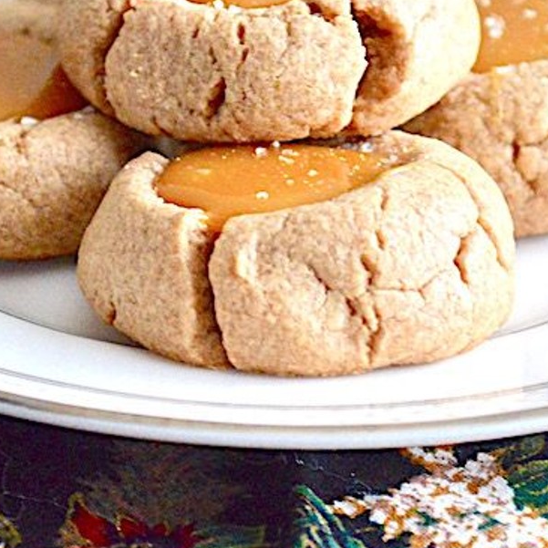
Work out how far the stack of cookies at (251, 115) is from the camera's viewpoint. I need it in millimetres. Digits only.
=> 326
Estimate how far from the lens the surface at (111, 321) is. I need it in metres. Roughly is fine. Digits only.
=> 0.32
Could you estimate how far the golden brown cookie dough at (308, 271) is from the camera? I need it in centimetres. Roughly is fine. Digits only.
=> 31
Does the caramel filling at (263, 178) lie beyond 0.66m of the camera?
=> Nope
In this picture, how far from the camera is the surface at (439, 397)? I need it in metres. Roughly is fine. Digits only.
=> 0.31
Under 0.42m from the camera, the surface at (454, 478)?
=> Yep
